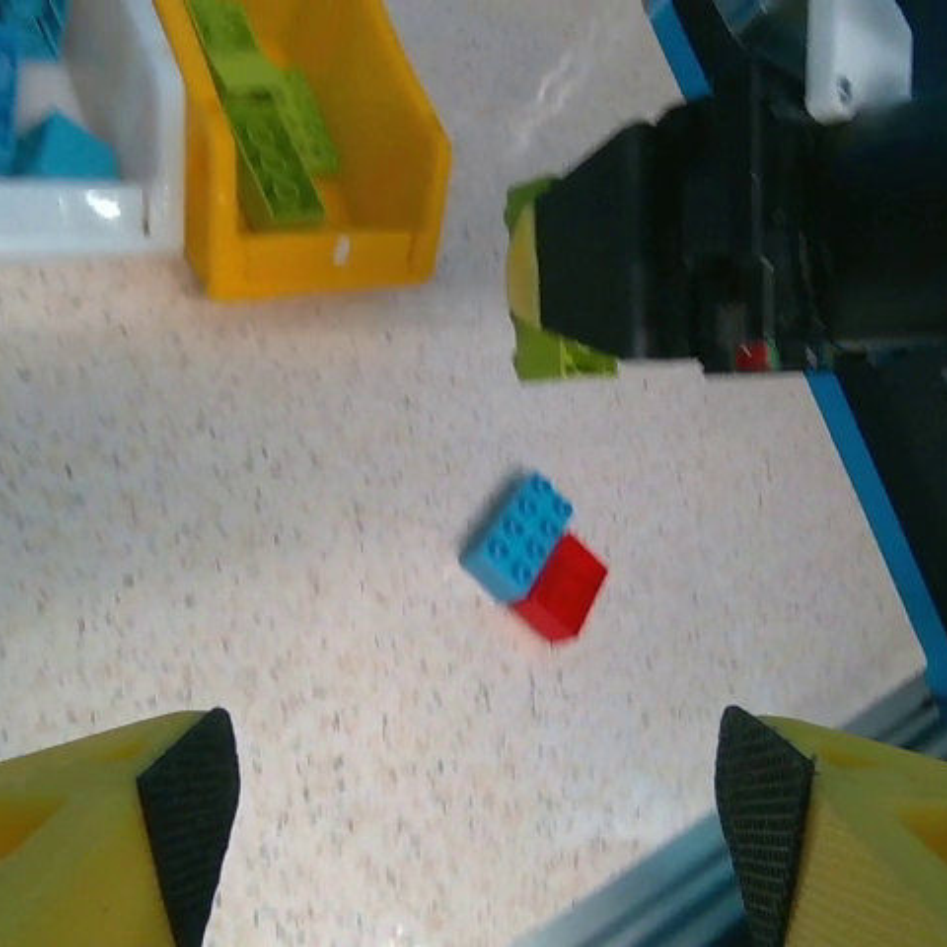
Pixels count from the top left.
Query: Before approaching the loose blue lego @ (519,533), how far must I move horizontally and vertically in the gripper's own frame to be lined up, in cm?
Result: right by 2.0, down by 12.6
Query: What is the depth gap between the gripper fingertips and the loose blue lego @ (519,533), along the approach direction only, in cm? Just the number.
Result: 25.6
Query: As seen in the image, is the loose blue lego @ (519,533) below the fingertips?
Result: no
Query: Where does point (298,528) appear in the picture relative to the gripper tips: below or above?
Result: above
